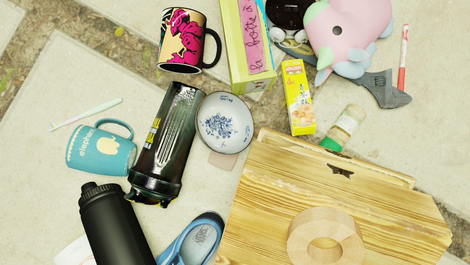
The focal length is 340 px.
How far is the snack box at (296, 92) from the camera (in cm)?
59.9
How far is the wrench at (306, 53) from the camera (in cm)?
62.9
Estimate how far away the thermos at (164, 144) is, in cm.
60.8
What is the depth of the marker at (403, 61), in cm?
63.3
